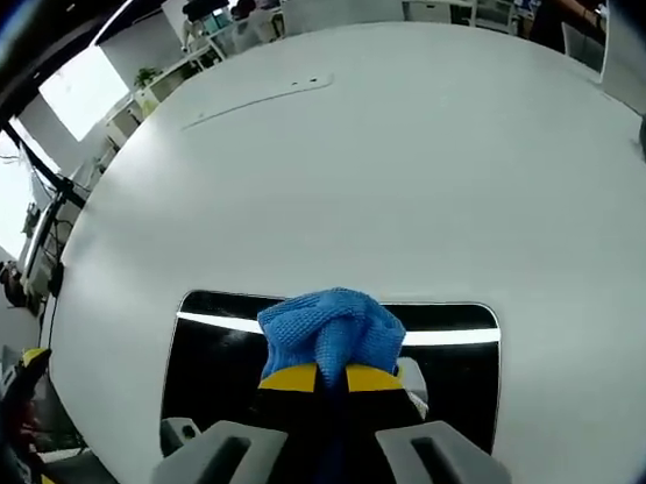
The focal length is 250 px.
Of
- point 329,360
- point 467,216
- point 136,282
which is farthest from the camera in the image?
point 136,282

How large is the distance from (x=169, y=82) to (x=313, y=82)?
3.982 metres

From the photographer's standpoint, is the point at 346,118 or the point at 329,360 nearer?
the point at 329,360

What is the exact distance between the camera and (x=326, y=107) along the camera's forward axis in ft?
0.921

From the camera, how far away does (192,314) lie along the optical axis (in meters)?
0.171

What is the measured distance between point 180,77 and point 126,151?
12.041 ft

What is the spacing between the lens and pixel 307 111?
286mm

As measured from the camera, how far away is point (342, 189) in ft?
0.658

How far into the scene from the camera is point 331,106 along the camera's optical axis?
0.919 feet

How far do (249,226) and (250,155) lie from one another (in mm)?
106

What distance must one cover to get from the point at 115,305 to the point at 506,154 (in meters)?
0.462

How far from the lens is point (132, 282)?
21.8 cm

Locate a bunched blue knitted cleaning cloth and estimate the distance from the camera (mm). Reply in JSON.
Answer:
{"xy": [332, 331], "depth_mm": 102}

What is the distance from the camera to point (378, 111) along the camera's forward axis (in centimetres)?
25.2

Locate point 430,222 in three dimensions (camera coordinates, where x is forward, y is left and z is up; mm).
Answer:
(165, -78, 15)

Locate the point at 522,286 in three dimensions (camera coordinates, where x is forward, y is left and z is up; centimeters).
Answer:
(12.4, -13.6, -2.8)

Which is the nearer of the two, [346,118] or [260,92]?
[346,118]

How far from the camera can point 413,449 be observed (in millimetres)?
46
